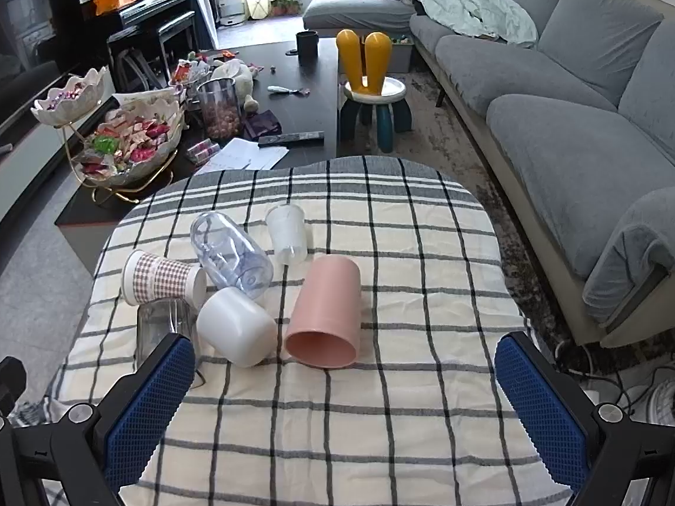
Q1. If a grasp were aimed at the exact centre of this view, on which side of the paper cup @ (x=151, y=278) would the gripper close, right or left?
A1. right

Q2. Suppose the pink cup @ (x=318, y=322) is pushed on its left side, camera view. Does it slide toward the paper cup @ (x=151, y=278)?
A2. no

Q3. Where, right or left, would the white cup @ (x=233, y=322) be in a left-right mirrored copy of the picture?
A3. right

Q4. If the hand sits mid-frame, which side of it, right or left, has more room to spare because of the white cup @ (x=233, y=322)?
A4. right

